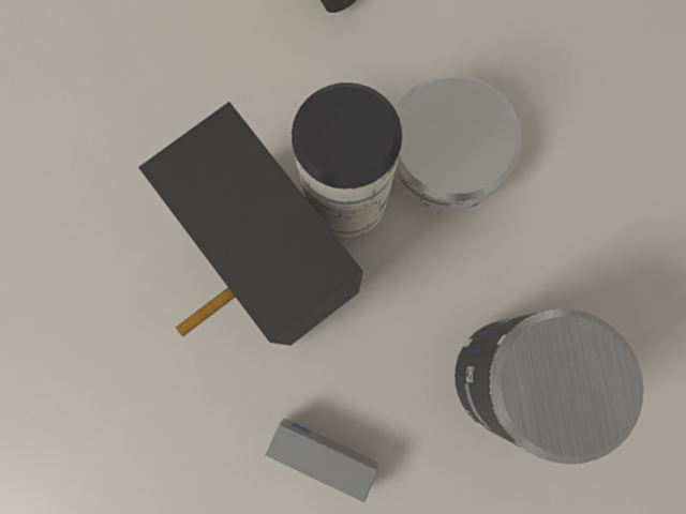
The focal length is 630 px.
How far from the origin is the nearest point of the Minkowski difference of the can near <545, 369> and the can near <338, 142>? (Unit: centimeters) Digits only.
9.5

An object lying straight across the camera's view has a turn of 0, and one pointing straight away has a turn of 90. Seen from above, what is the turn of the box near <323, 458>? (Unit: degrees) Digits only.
24

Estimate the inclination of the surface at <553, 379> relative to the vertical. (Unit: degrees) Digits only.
90

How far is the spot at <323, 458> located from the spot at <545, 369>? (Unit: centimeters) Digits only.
14.5

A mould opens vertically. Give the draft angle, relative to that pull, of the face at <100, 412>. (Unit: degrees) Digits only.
90

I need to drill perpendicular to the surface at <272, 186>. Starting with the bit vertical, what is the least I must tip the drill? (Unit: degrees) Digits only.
0

